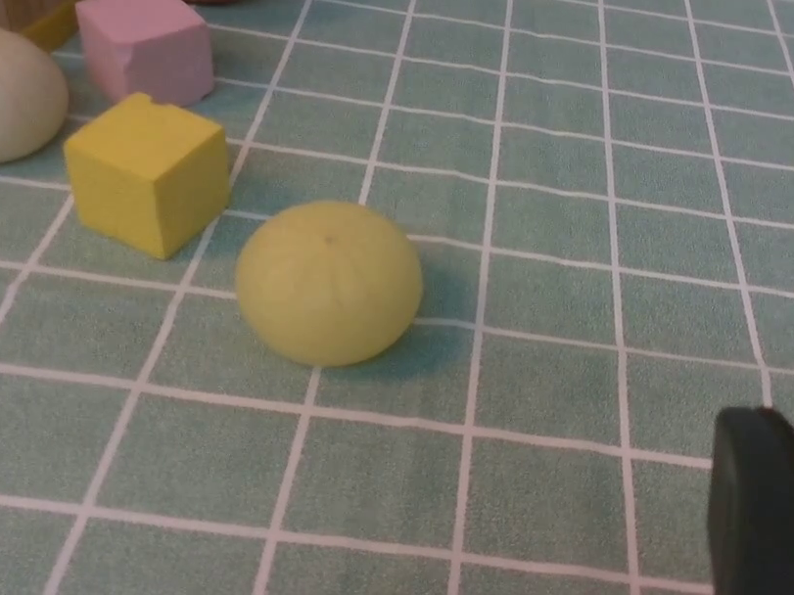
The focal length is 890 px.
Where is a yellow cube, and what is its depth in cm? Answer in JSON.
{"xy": [147, 156], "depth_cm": 27.9}
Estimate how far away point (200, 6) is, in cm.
41.1
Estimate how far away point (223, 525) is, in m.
0.232
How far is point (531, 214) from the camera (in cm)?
33.9
